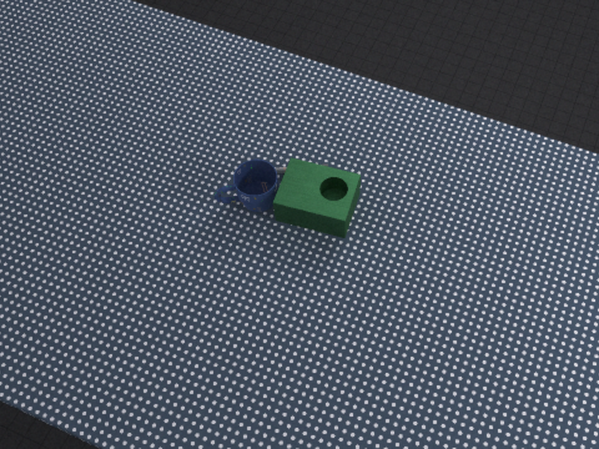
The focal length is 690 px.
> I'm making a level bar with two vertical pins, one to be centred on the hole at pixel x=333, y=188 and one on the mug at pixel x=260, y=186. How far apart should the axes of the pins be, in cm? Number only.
13
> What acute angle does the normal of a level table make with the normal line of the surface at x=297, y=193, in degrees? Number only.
0
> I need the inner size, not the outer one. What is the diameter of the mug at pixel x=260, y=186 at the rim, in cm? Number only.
7
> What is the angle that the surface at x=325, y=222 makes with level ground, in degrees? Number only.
89
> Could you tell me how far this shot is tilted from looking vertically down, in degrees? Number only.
30
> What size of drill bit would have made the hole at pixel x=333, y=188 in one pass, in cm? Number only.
5
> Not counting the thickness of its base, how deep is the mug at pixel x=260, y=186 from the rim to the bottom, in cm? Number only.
5
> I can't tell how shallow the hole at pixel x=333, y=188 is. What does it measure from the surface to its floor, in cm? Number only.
3
